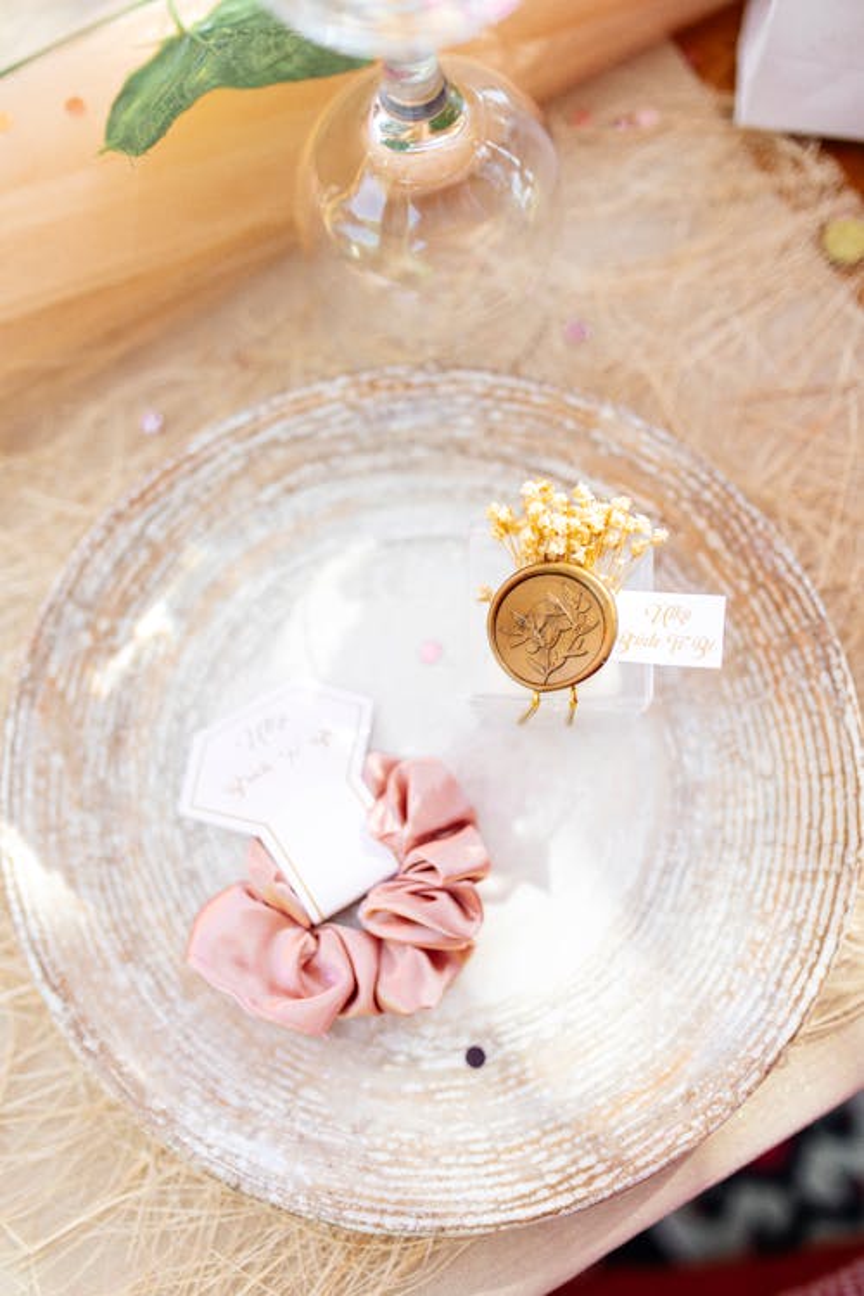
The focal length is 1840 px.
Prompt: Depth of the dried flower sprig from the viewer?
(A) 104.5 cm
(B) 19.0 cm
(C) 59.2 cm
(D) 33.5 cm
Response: C

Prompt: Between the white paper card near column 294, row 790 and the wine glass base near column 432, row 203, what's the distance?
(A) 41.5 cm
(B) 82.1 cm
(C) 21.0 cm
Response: C

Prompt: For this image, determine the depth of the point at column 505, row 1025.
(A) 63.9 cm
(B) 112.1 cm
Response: A

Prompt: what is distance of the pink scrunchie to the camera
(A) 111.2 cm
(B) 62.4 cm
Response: B

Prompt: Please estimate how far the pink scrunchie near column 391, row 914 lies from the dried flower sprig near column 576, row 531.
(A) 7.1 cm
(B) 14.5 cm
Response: B

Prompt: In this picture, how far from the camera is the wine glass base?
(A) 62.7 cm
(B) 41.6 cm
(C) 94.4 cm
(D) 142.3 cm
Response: A

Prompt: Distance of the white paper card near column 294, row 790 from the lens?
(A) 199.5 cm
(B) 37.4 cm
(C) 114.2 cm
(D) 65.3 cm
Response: D

